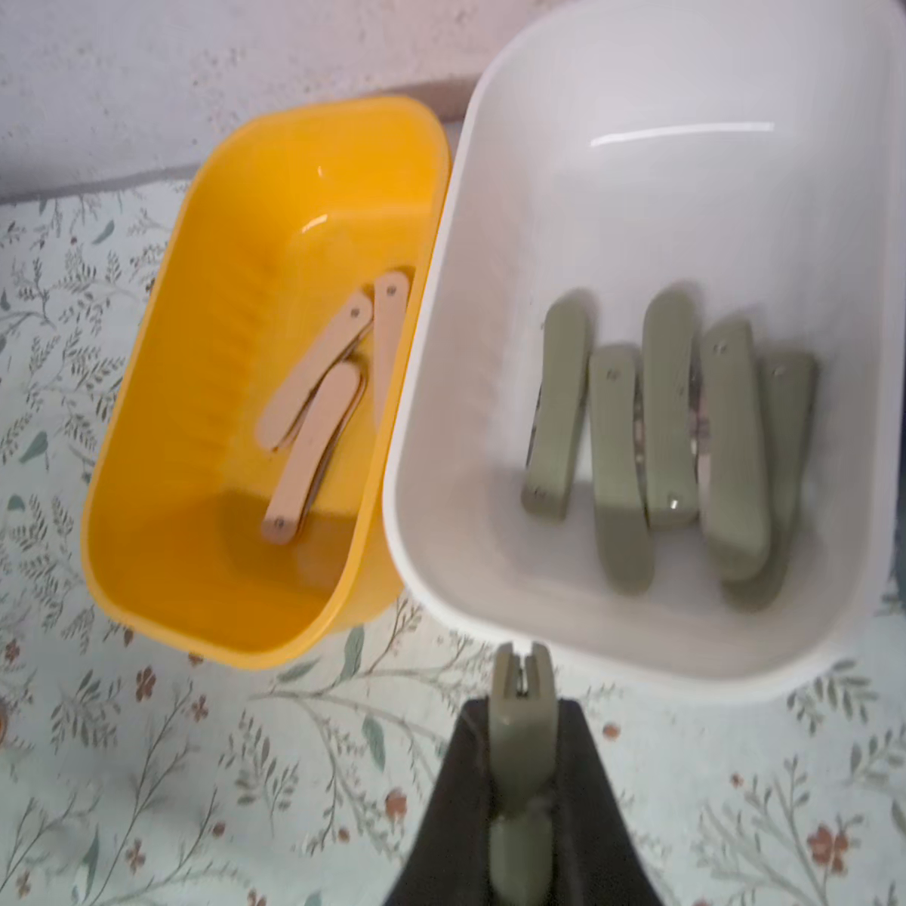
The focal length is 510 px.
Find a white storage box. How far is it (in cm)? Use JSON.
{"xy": [685, 140], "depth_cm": 25.1}
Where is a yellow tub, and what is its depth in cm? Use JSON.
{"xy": [312, 202], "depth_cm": 31.3}
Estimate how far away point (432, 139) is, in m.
0.227
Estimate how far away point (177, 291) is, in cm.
27.6
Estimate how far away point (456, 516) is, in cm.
22.3
